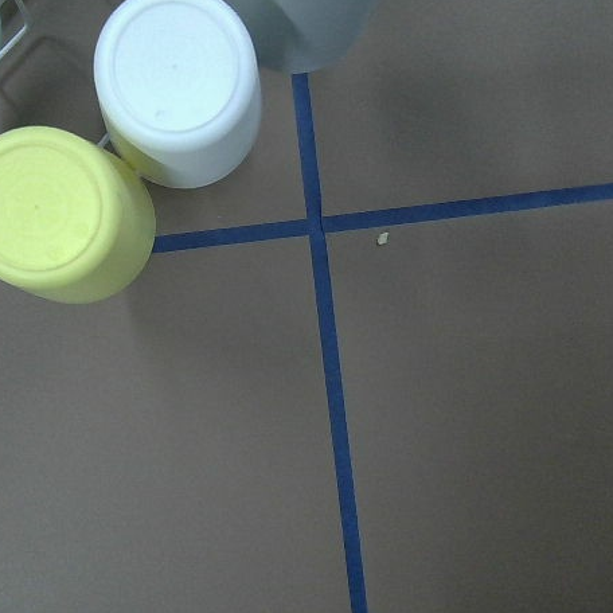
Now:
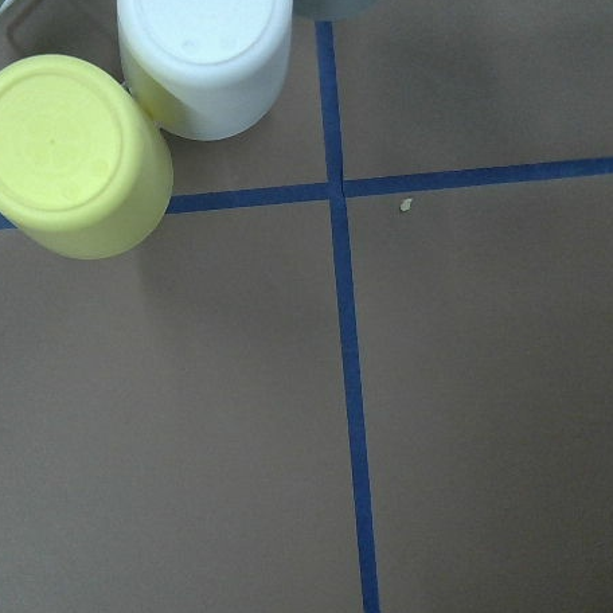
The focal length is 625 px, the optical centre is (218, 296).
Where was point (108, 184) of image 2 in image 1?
[89, 245]
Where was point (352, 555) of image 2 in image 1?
[342, 578]
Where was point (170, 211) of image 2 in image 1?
[155, 251]
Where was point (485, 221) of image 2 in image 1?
[460, 251]
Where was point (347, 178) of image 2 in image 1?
[326, 214]
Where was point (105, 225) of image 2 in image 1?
[89, 280]
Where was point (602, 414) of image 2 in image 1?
[580, 435]
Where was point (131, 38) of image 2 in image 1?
[108, 109]
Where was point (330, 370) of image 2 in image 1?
[315, 399]
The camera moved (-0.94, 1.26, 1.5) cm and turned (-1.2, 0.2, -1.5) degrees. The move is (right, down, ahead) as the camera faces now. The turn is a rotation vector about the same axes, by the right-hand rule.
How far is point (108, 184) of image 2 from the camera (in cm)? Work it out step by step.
Same point in image 1: (89, 245)
Lens distortion: small
Without the rotation = (89, 245) rotated by (1.2, -0.2, 1.5) degrees = (88, 228)
Shift in y = 228 - 184 = 44 px
Pixels from centre = 228 - 296 = -68 px
Depth = (focal length * move down - pixels from centre * move ahead) / shift = (625 * 1.26 - (-68) * 1.5) / 44 = (787.5 - (-102)) / 44 = 889.5 / 44 = 20.2 cm
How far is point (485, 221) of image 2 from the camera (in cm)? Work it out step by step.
Same point in image 1: (460, 251)
Lens distortion: small
Without the rotation = (460, 251) rotated by (1.2, -0.2, 1.5) degrees = (459, 244)
Shift in x = 459 - 485 = -26 px
Pixels from centre = 459 - 218 = 241 px
Depth = (focal length * move right - pixels from centre * move ahead) / shift = (625 * (-0.94) - 241 * 1.5) / (-26) = (-587.5 - 361.5) / (-26) = -949 / (-26) = 36.5 cm
